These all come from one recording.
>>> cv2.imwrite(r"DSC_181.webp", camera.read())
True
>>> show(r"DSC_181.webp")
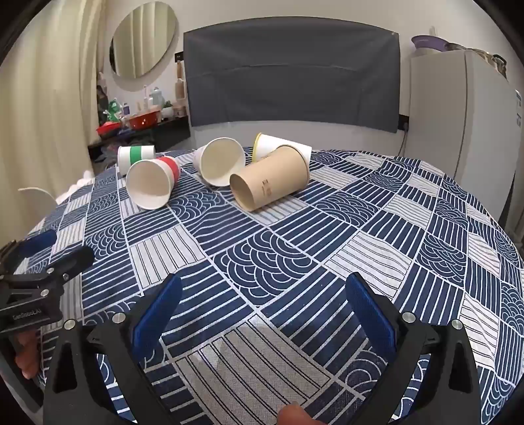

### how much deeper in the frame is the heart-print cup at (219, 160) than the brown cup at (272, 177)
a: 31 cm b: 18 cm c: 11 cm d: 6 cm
d: 6 cm

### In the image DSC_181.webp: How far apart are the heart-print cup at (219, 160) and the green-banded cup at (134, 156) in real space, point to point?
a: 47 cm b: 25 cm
b: 25 cm

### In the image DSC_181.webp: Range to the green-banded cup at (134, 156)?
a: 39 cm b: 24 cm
a: 39 cm

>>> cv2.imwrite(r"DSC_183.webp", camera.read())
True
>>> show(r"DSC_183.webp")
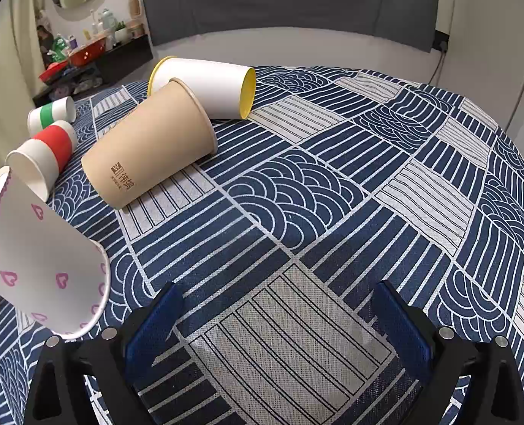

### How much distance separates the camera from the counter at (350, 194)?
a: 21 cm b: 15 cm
b: 15 cm

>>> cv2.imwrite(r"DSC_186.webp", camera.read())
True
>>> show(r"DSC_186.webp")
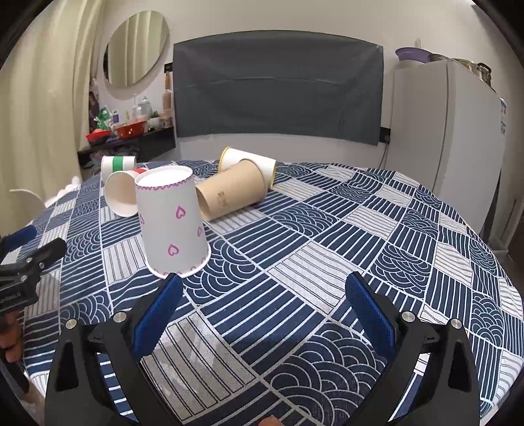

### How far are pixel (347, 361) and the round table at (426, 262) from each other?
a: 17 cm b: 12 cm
a: 17 cm

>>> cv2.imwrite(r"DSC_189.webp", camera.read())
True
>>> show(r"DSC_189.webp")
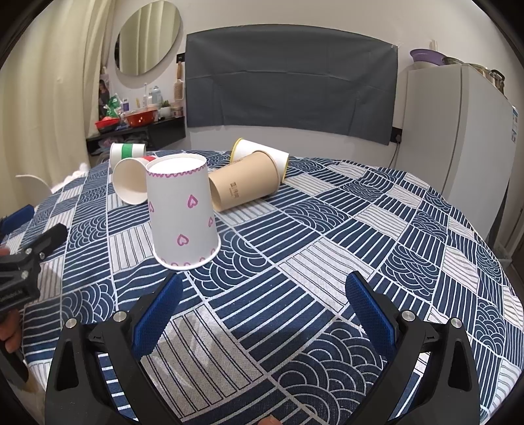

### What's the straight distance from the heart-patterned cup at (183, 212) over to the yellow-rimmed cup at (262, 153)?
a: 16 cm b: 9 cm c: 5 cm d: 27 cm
a: 16 cm

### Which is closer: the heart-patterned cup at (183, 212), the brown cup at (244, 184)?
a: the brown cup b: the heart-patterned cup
b: the heart-patterned cup

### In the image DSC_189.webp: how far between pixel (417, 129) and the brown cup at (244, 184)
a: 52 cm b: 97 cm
b: 97 cm

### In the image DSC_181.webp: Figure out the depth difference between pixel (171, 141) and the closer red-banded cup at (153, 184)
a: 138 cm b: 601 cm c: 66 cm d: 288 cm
c: 66 cm

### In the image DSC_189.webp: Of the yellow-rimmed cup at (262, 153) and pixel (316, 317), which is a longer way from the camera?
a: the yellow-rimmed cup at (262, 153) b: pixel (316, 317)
a: the yellow-rimmed cup at (262, 153)

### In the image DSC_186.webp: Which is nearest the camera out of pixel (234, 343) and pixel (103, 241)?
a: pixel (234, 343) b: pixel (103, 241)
a: pixel (234, 343)

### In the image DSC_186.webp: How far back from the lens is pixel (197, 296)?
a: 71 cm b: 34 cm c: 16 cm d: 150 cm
c: 16 cm

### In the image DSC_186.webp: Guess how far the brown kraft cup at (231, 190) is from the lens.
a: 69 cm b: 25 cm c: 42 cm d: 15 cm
b: 25 cm

